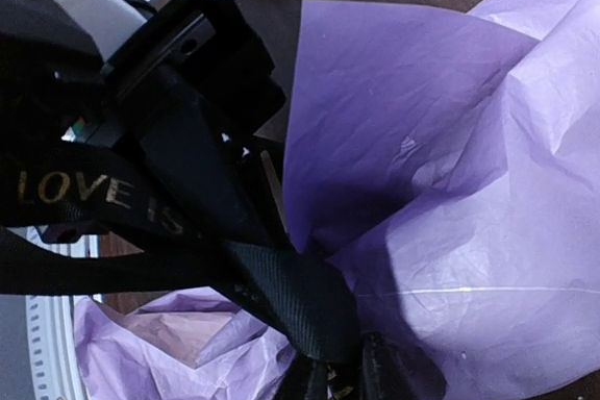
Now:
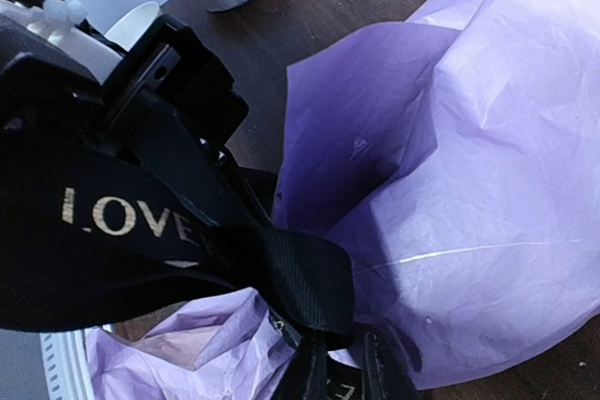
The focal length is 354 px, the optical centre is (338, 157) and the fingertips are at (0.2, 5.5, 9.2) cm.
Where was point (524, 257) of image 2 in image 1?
[574, 304]
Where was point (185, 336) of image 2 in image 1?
[185, 322]
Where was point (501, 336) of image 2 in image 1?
[528, 376]
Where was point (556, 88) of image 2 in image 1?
out of view
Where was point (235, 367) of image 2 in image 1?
[236, 360]
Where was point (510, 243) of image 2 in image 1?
[565, 287]
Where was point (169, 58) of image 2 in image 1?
[201, 31]
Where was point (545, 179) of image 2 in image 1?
out of view
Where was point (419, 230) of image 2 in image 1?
[472, 260]
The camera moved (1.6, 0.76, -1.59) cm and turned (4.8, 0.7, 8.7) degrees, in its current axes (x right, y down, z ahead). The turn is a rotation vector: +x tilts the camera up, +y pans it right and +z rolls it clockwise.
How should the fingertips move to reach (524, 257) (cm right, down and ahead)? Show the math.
Match in image 1: (574, 304)
Lens distortion: too large to triangulate
Depth ~ 9.1 cm
Right of the camera ~ 5.5 cm
Down from the camera ~ 3.0 cm
Offset = (right, down, depth) - fingertips = (5.5, 3.0, 9.1) - (0.2, 5.5, 9.2) = (5.3, -2.5, -0.1) cm
Between the fingers? no
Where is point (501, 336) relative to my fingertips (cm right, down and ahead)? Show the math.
Match in image 1: (528, 376)
Lens distortion: too large to triangulate
Depth ~ 9.3 cm
Right of the camera ~ 5.1 cm
Down from the camera ~ 5.7 cm
Offset = (right, down, depth) - fingertips = (5.1, 5.7, 9.3) - (0.2, 5.5, 9.2) = (4.9, 0.2, 0.1) cm
Between the fingers? maybe
